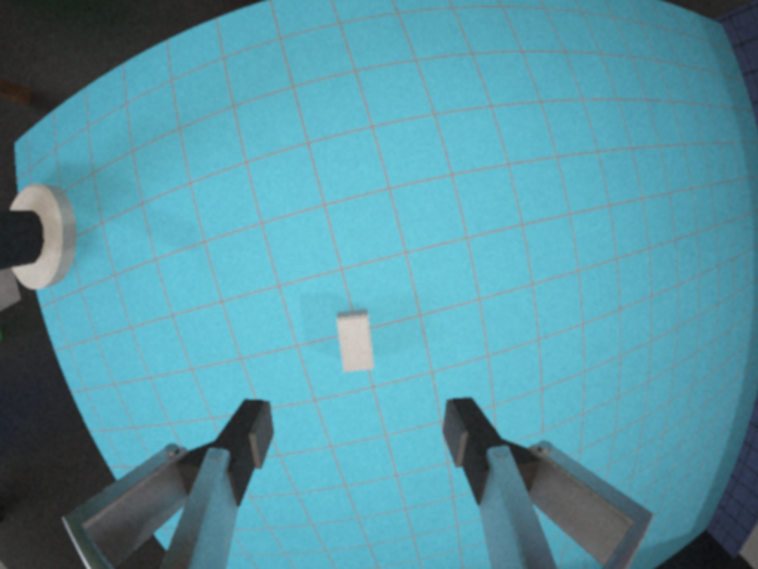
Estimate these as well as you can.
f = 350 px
(1) How far is the spot at (317, 52) laterally from where the fingertips are?
Solution: 2.7 centimeters left
(2) Robot, how far forward along the approach axis is the block from your fingertips?
Solution: 8.5 centimeters
(3) What's the move from fingertips to the spot at (73, 169), per gripper axis?
Solution: 23.2 centimeters left; 12.8 centimeters up; 10.8 centimeters forward
(4) wrist view, fingers at the spot at (317, 52), up or down?
Solution: up
